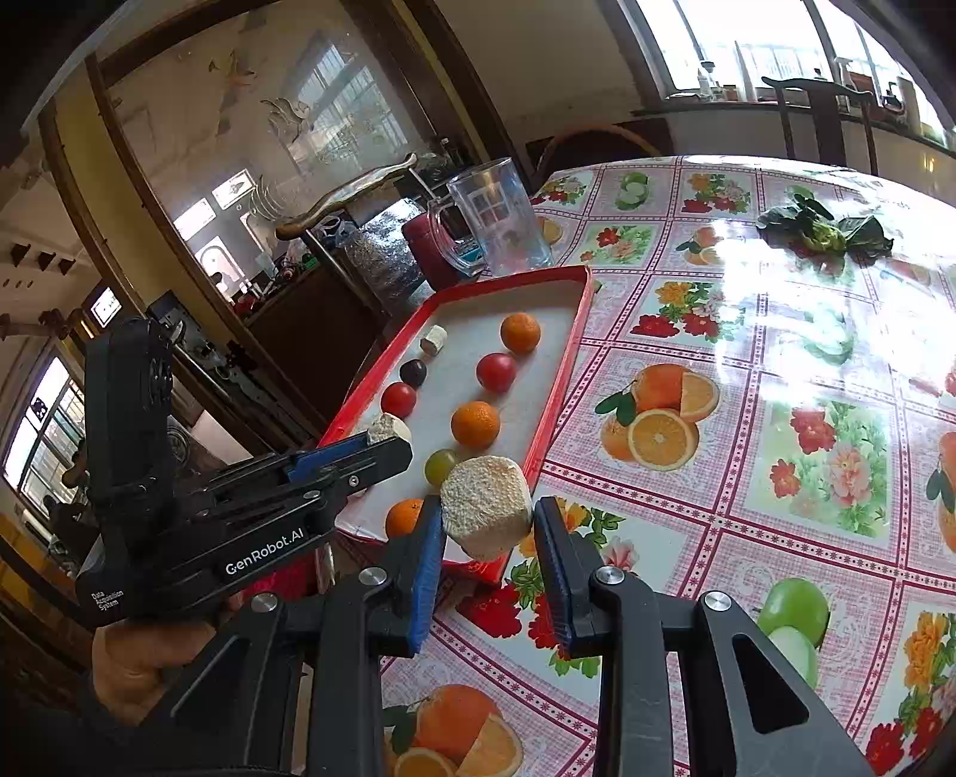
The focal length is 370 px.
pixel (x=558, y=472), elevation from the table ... 0 centimetres
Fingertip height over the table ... 8 centimetres
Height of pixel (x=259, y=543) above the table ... 13 centimetres
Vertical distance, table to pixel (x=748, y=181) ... 4 centimetres
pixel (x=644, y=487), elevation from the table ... 0 centimetres
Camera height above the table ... 19 centimetres
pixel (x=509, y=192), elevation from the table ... 11 centimetres
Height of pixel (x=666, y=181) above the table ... 4 centimetres
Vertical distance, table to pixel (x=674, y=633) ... 10 centimetres
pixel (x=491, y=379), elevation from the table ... 2 centimetres
